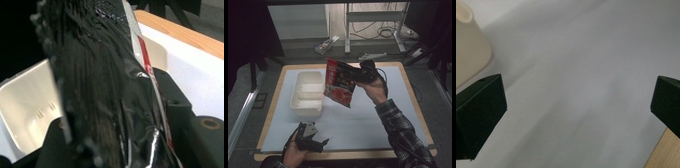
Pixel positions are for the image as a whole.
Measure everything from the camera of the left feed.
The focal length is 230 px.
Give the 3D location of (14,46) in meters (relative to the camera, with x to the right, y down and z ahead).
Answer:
(-0.551, -0.210, 1.292)

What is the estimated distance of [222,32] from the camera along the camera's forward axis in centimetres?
146.7

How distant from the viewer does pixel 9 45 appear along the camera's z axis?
1266 millimetres

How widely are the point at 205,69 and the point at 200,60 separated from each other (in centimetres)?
2.2

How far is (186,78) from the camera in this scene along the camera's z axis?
404 millimetres

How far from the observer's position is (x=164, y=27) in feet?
1.81

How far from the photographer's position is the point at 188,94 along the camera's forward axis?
1.245ft

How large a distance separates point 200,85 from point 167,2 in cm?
118.9

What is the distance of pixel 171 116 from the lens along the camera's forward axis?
80 millimetres

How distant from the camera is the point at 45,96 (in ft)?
1.32

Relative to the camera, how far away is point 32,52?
1383 millimetres

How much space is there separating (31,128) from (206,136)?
0.37 meters

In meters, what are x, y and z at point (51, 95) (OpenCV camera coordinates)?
(-0.107, 0.020, 0.409)

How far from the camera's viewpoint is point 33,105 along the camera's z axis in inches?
15.62

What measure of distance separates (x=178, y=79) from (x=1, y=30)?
1.08m

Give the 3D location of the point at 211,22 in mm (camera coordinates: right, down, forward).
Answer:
(662, -414, 1559)

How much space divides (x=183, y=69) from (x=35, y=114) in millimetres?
272
